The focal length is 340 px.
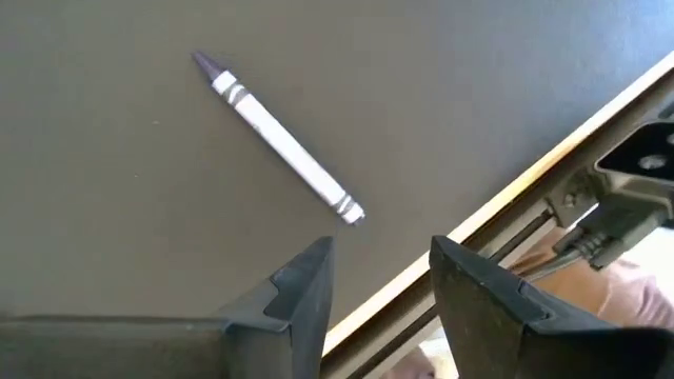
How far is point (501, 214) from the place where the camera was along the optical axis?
7.08 inches

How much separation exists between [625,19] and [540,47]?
0.055 m

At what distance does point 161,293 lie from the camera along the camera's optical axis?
0.141 meters

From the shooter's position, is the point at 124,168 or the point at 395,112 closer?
the point at 124,168

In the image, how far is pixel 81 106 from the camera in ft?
0.401

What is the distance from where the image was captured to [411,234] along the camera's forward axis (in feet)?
0.549

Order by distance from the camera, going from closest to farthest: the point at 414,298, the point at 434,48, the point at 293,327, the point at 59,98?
the point at 293,327, the point at 59,98, the point at 434,48, the point at 414,298

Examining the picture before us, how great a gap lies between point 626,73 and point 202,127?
0.721 feet

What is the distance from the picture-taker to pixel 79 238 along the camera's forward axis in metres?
0.130

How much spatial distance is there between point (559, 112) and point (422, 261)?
4.20 inches

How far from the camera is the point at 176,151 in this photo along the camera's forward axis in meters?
0.133

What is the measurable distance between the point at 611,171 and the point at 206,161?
0.614ft

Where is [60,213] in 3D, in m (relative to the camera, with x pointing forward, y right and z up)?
(0.126, -0.105, -0.008)

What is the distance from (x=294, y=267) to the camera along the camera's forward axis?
0.081 meters

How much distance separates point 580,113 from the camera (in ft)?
0.594

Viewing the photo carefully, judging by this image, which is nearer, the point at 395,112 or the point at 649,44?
the point at 395,112

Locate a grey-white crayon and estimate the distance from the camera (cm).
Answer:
(280, 137), 14.1 cm

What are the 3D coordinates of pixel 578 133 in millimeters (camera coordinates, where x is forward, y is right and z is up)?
(182, 129, 32)
